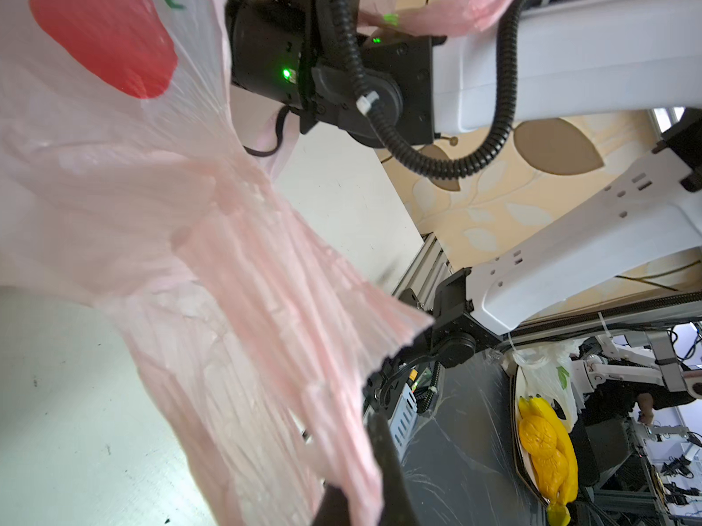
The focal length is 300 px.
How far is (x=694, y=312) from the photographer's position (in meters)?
0.467

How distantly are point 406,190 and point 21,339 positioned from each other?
597 mm

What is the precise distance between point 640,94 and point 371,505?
216mm

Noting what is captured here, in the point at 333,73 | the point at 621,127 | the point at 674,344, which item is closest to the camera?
the point at 333,73

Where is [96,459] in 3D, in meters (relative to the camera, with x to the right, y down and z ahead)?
(-0.152, 0.110, 0.188)

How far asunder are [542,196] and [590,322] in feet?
0.835

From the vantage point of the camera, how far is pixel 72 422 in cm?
18.6

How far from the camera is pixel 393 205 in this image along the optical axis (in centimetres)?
56.5

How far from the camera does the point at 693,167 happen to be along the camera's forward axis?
0.574 ft

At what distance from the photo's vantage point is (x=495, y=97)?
15.9 cm

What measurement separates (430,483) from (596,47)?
443 millimetres

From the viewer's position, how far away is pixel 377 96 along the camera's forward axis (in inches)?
6.49

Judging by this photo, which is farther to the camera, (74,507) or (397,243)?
(397,243)

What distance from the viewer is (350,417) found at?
0.087 m

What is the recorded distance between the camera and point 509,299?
273 mm

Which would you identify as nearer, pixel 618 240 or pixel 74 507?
pixel 74 507

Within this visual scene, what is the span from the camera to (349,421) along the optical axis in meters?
0.086

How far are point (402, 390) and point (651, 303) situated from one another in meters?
0.490

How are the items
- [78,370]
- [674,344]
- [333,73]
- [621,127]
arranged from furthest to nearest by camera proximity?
[674,344]
[621,127]
[78,370]
[333,73]

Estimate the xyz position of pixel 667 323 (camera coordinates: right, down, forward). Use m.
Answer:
(0.574, 0.103, 0.500)

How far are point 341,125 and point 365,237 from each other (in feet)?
0.913

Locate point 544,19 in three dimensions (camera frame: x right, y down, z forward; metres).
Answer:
(0.099, -0.116, 0.144)

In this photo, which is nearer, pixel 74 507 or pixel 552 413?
pixel 74 507
